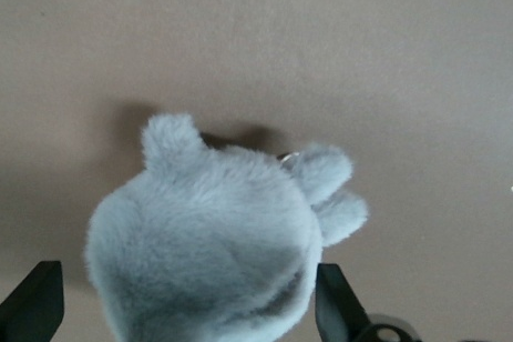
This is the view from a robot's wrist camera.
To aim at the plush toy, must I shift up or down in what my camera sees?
It has to go up to point at the plush toy.
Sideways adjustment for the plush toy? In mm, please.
Estimate: 6 millimeters right.
